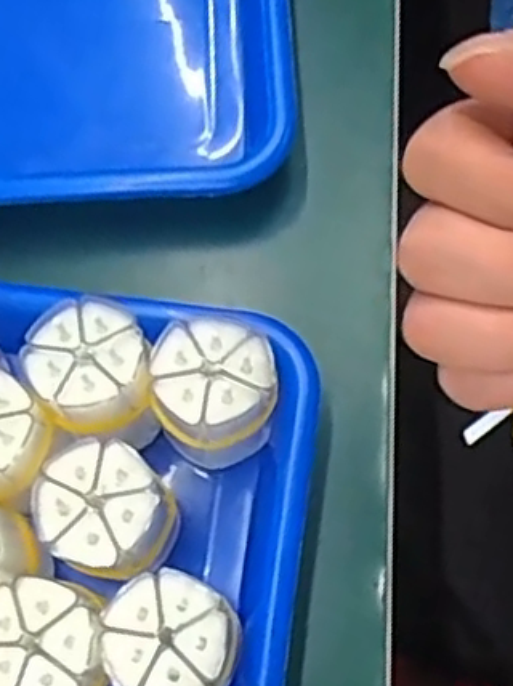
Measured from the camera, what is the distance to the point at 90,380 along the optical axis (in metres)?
0.301

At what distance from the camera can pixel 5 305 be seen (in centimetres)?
34.9

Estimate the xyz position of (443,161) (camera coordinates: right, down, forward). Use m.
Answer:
(0.046, -0.045, 0.230)

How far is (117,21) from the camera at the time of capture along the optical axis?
0.437m

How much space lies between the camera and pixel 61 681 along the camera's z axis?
269 millimetres

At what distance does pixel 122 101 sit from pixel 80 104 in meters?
0.020

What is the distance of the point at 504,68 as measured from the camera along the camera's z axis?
0.215 metres

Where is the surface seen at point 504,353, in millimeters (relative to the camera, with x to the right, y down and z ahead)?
(65, 3, 239)

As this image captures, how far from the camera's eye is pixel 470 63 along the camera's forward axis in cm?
21.6

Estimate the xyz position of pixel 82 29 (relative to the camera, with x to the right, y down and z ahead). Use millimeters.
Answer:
(-79, -143, 440)

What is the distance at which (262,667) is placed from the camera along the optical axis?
0.308 meters

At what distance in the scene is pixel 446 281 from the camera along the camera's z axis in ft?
0.775

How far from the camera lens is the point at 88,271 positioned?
405mm
